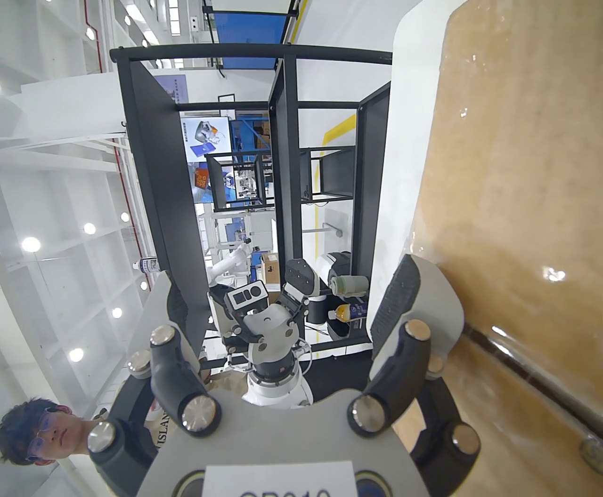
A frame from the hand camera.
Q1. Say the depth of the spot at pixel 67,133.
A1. 2.99 m

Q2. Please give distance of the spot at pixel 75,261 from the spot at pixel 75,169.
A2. 1.60 m

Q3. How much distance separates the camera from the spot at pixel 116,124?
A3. 3.07 m

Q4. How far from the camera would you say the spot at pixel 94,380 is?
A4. 3.65 m

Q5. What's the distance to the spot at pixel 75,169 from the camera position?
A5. 3.75 m

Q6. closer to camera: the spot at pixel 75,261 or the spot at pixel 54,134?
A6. The spot at pixel 54,134

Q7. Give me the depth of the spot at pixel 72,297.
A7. 3.53 m

